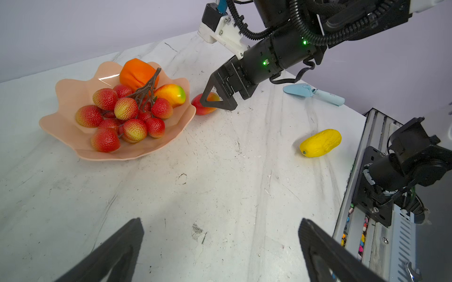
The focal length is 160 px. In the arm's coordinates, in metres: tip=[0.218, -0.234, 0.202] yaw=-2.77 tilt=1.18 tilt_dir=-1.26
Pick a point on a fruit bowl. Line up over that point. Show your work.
Fruit bowl: pixel (58, 123)
Where the gripper would land: (200, 262)
Offset right in the picture ≈ -0.250 m
Offset up in the picture ≈ 0.167 m
Picture right, in the arm's axes = (cos(yaw), sin(yaw)) = (cos(-2.77), sin(-2.77)) = (-0.932, -0.363)
Picture up, in the arm's axes = (-sin(yaw), cos(yaw)) = (0.363, -0.932)
Move = offset right * picture right + offset up * picture up = -0.250 * (-0.932, -0.363) + 0.167 * (0.363, -0.932) = (0.294, -0.065) m
Goal = tip + move = (0.218, -0.234) + (0.294, -0.065) = (0.512, -0.299) m
Distance to move = sqrt(0.294^2 + (-0.065)^2) = 0.301 m
Lined up before moving (within 0.02 m)? 0.301 >= 0.02, so no
